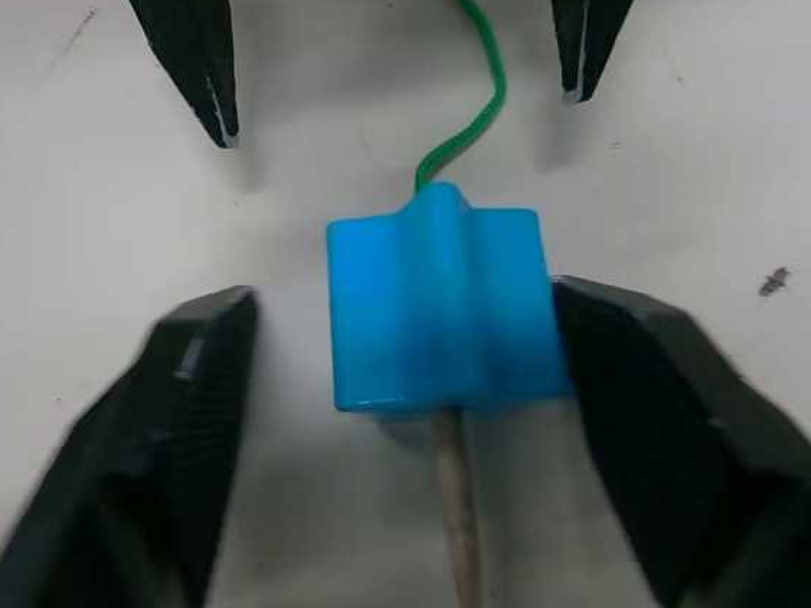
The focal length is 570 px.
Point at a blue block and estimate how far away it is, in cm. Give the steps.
Location: (444, 311)
Endpoints: (438, 183), (453, 406)
Apparent span = √((453 − 438)² + (406 − 183)²) = 224 px
Physical span ≈ 3.3 cm
Depth = focal length × physical span / apparent span = 570 × 3.3 / 224 = 8.4 cm
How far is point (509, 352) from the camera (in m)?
0.084
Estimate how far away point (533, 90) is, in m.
0.113
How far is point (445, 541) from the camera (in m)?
0.085
